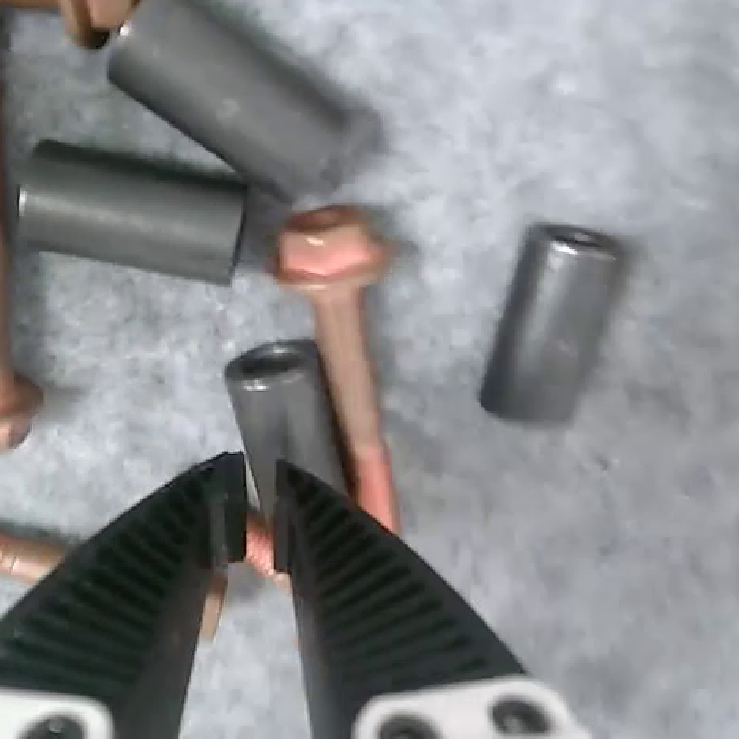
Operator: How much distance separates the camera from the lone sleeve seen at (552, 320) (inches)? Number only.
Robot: 5.0
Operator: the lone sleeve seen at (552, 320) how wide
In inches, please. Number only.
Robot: 0.7
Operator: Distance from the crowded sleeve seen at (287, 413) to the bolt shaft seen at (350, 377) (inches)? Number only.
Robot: 0.5
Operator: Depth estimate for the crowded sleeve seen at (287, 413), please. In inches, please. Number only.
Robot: 5.1
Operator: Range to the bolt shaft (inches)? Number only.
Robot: 5.2
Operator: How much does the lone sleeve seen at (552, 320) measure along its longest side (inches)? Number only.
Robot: 1.4
